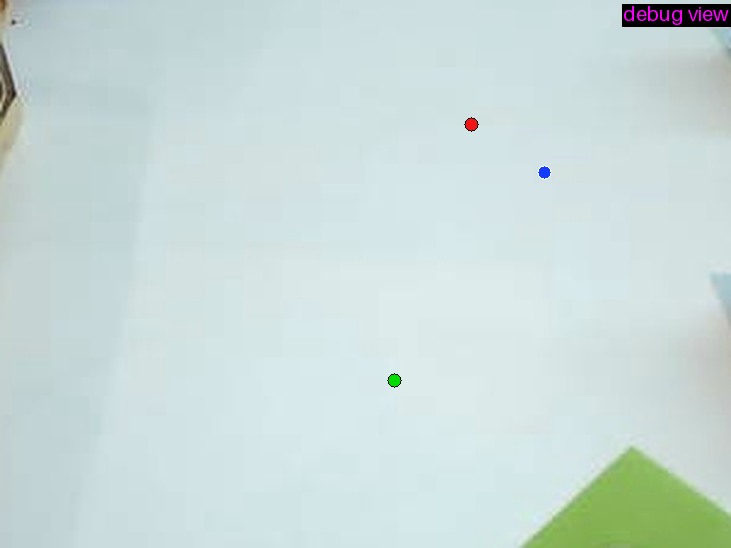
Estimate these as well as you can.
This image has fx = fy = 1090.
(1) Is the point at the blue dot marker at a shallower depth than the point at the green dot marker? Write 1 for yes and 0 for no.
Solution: 0
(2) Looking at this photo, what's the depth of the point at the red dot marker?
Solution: 0.380 m.
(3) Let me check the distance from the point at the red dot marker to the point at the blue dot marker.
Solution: 0.035 m.
